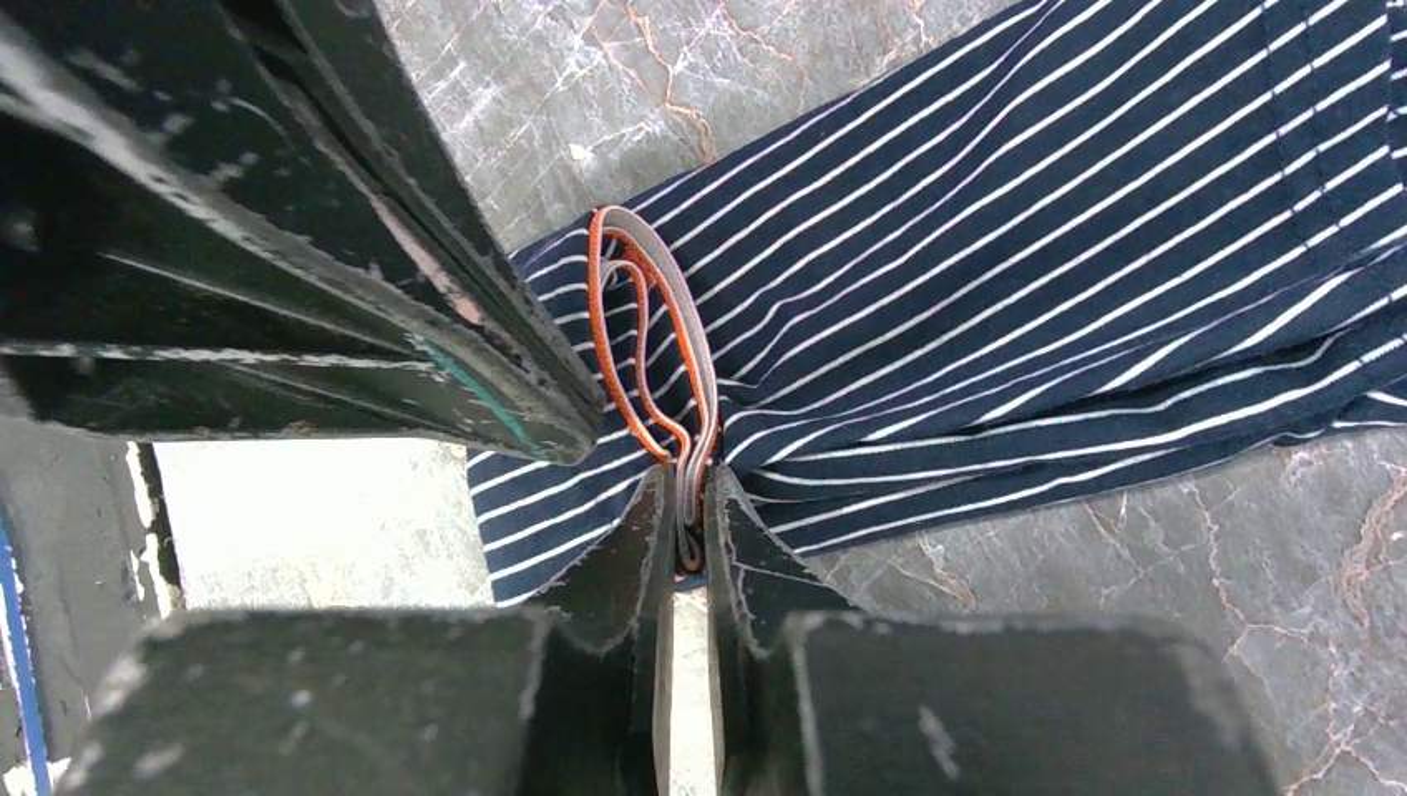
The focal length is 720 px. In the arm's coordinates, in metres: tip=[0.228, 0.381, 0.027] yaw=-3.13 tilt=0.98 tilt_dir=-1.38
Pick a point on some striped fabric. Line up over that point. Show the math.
Striped fabric: pixel (1042, 264)
Going straight down, the gripper lands at: (692, 480)
Gap right in the image ≈ 0.071 m
Gap up in the image ≈ 0.043 m
Image right, in the arm's axes = (cos(yaw), sin(yaw)) = (cos(-3.13), sin(-3.13)) = (-1.000, -0.012)
Image up, in the arm's axes = (-sin(yaw), cos(yaw)) = (0.012, -1.000)
Move = gap right · image right + gap up · image up = 0.071 · (-1.000, -0.012) + 0.043 · (0.012, -1.000) = (-0.070, -0.044) m
Goal = tip + move = (0.228, 0.381) + (-0.070, -0.044) = (0.158, 0.337) m
Distance to move = √((-0.070)² + (-0.044)²) = 0.083 m
Lined up before the move (within 0.02 m)? 0.083 ≥ 0.02, so no
